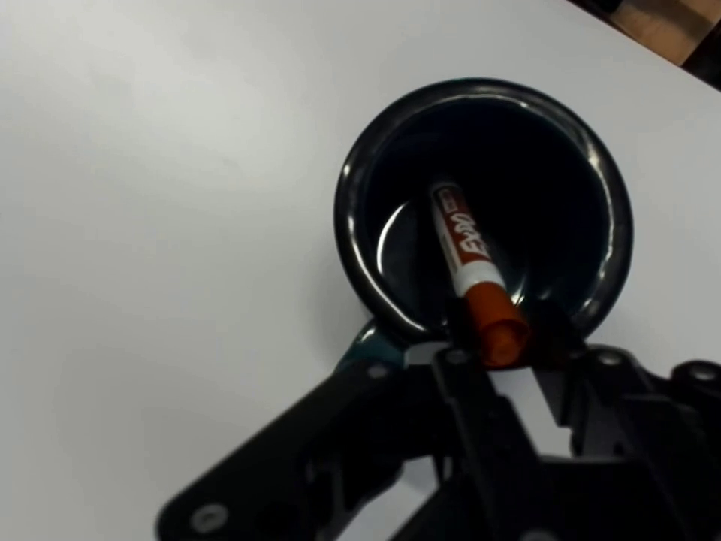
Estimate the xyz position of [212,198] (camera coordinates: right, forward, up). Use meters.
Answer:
(-0.073, 0.281, 0.036)

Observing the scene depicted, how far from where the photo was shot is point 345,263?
0.610 feet

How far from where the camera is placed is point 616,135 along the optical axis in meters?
0.287

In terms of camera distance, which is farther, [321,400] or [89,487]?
[89,487]

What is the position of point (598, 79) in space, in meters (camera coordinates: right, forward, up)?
(0.130, 0.293, 0.104)

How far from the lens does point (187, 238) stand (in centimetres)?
27.8

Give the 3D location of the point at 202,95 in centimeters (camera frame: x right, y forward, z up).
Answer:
(-8.1, 29.0, 9.0)

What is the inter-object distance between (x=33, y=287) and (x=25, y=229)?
0.029 meters

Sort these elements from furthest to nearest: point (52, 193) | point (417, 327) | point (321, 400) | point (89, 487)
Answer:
1. point (52, 193)
2. point (89, 487)
3. point (417, 327)
4. point (321, 400)

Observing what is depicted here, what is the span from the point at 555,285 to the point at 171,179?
0.192 metres

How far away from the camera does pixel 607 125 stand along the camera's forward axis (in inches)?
11.34

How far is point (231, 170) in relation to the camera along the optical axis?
0.284 meters

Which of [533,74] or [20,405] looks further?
[533,74]

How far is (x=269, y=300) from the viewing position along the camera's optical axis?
0.893ft

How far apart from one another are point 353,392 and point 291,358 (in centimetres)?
15.9

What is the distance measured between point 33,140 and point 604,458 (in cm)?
29.7

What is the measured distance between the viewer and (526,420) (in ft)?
0.862

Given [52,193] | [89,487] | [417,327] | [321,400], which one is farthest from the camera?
[52,193]

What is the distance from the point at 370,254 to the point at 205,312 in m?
0.118

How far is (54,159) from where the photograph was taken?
285 mm

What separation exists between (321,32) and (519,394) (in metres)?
0.214

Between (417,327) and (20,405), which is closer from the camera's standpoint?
(417,327)

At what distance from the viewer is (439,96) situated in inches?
7.66
